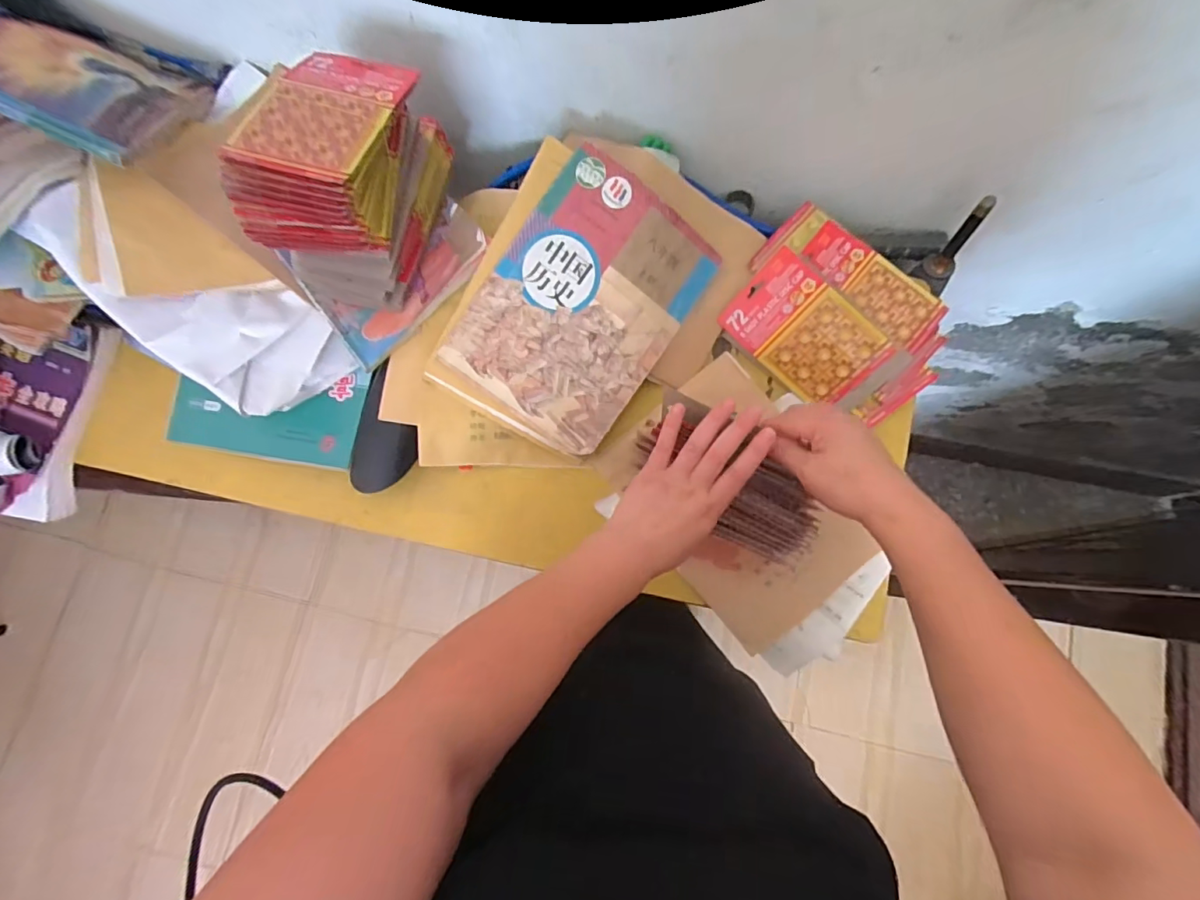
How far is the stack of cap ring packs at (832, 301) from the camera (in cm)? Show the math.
Opposite edges: (755, 257), (929, 385)
Real span ≈ 22.3 cm
Apparent span = √((929 − 755)² + (385 − 257)²) = 216 px
Focal length ≈ 520 px
Distance from the camera = focal length × real span / apparent span = 520 × 22.3 / 216 = 53.7 cm
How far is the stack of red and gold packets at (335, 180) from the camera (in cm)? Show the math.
Opposite edges: (335, 53), (335, 301)
Real span ≈ 22.5 cm
Apparent span = 301 − 53 = 248 px
Distance from the camera = focal length × real span / apparent span = 520 × 22.5 / 248 = 47.2 cm
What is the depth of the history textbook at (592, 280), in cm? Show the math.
Opposite edges: (636, 174), (487, 413)
Real span ≈ 28.3 cm
Apparent span = √((636 − 487)² + (413 − 174)²) = 282 px
Distance from the camera = focal length × real span / apparent span = 520 × 28.3 / 282 = 52.2 cm
